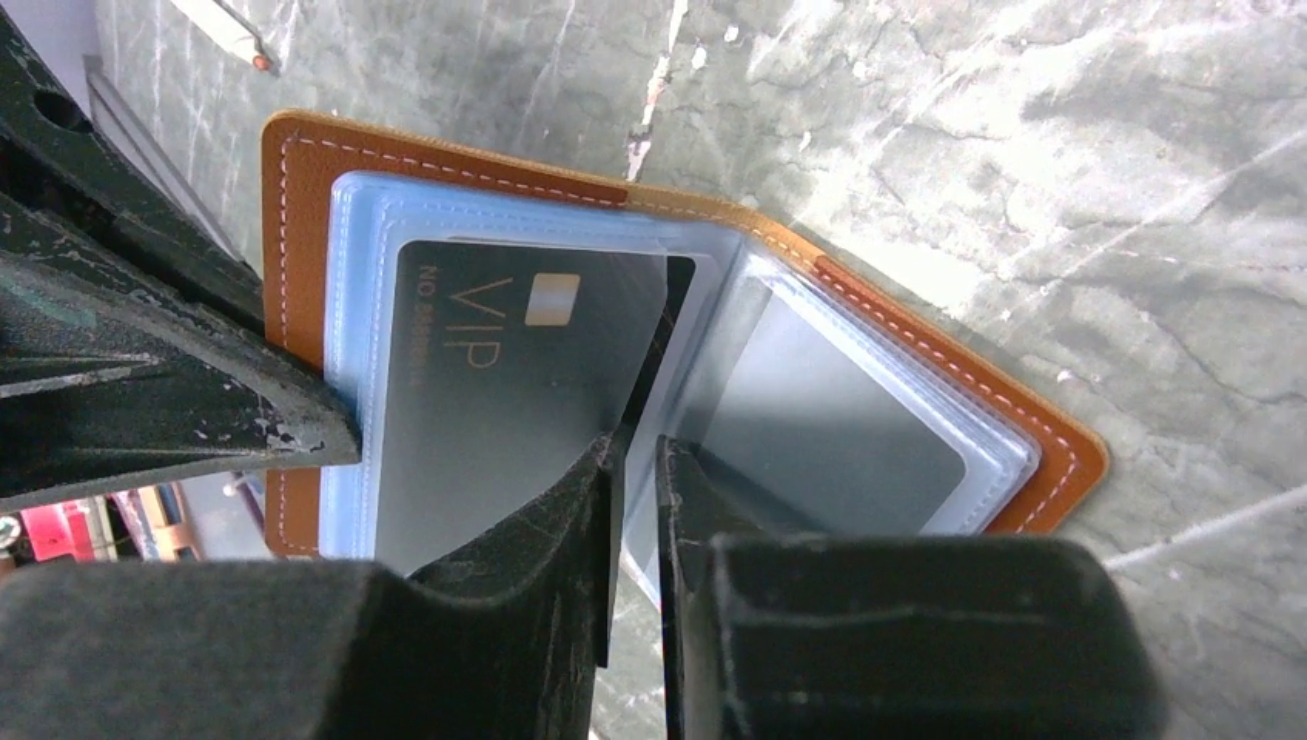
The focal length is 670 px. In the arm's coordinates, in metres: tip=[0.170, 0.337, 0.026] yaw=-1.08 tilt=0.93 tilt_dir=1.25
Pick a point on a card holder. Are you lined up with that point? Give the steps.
Card holder: pixel (1041, 455)
Going straight down, the gripper lands at: (690, 431)
Error right in the picture ≈ 0.076 m
Error up in the picture ≈ 0.016 m, after correcting for the viewing angle (in raw pixels, the point is below the landing spot)
Picture right, in the arm's axes = (cos(yaw), sin(yaw)) = (cos(-1.08), sin(-1.08)) = (0.471, -0.882)
Picture up, in the arm's axes = (-sin(yaw), cos(yaw)) = (0.882, 0.471)
Move = error right × picture right + error up × picture up = 0.076 × (0.471, -0.882) + 0.016 × (0.882, 0.471) = (0.050, -0.059) m
Target = tip + move = (0.170, 0.337) + (0.050, -0.059) = (0.220, 0.278) m
Length of the move = √(0.050² + (-0.059)²) = 0.077 m
Lined up (within 0.02 m)? 0.077 ≥ 0.02, so no
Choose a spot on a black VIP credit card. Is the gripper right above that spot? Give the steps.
Black VIP credit card: pixel (524, 327)
Going straight down, the gripper lands at: (690, 431)
Error right in the picture ≈ -0.002 m
Error up in the picture ≈ 0.032 m
Picture right, in the arm's axes = (cos(yaw), sin(yaw)) = (cos(-1.08), sin(-1.08)) = (0.471, -0.882)
Picture up, in the arm's axes = (-sin(yaw), cos(yaw)) = (0.882, 0.471)
Move = error right × picture right + error up × picture up = -0.002 × (0.471, -0.882) + 0.032 × (0.882, 0.471) = (0.027, 0.017) m
Target = tip + move = (0.170, 0.337) + (0.027, 0.017) = (0.197, 0.354) m
Length of the move = √(0.027² + 0.017²) = 0.032 m
Lined up (within 0.02 m)? 0.032 ≥ 0.02, so no
